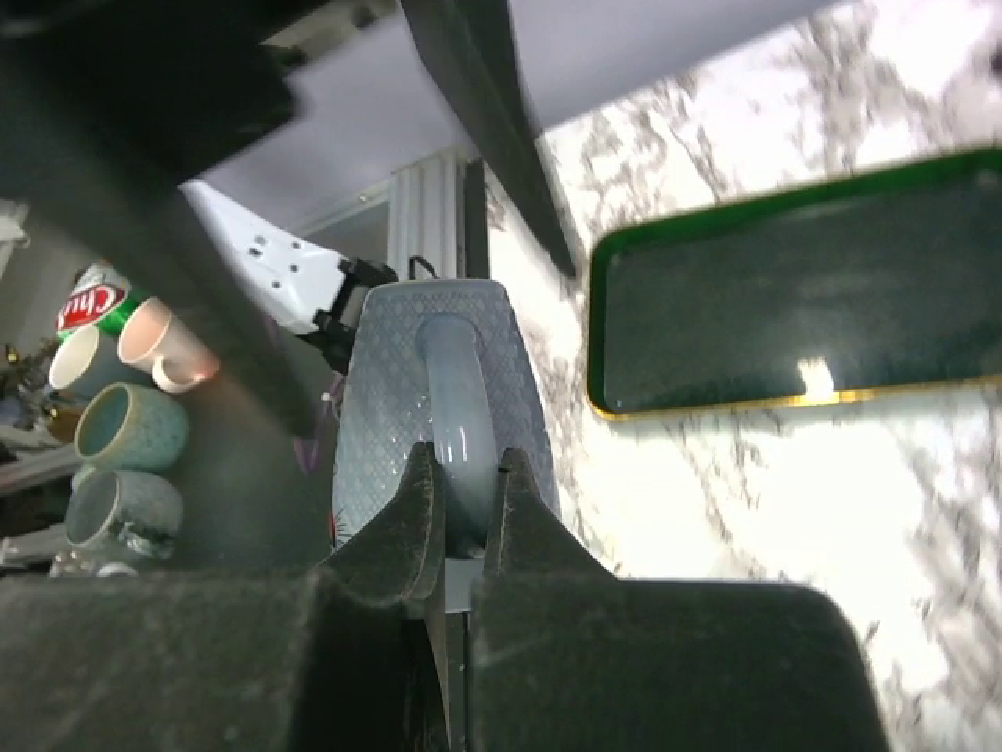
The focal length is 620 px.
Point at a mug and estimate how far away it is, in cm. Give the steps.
Position in the image: (158, 345)
Endpoints: (129, 319), (195, 386)
Apparent size = √((195 − 129)² + (386 − 319)²) = 94 px
Real size ≈ 11.2 cm
Distance = focal length × real size / apparent size = 620 × 11.2 / 94 = 73.9 cm
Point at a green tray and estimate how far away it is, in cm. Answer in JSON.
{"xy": [854, 289], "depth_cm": 44.4}
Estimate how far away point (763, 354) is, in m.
0.456
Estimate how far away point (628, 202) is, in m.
0.579
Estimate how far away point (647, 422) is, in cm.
48.1
